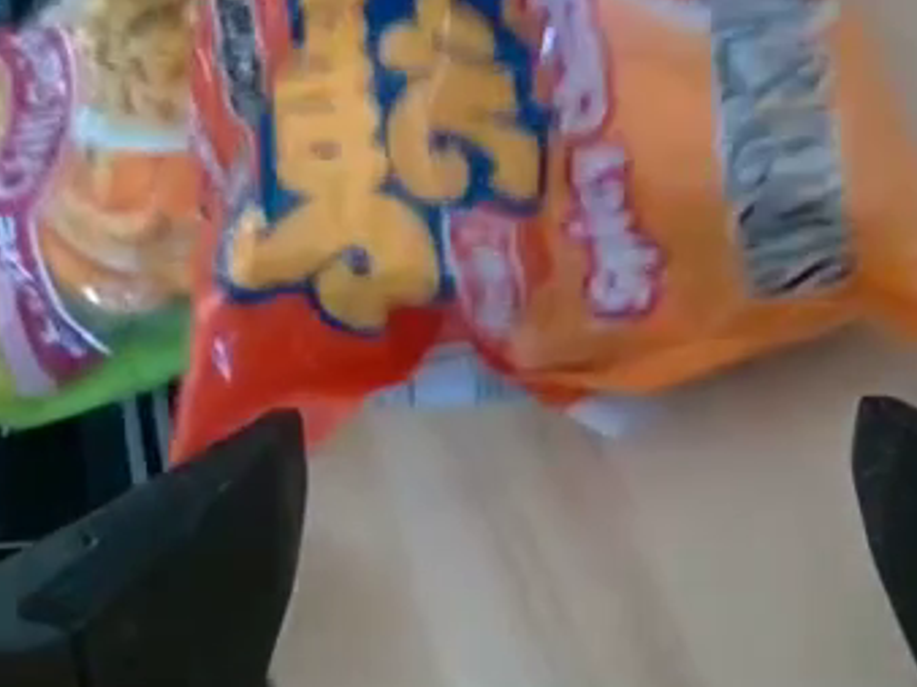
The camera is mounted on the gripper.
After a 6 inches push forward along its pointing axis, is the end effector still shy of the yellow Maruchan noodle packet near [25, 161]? No
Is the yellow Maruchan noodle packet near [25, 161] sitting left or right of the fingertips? Left
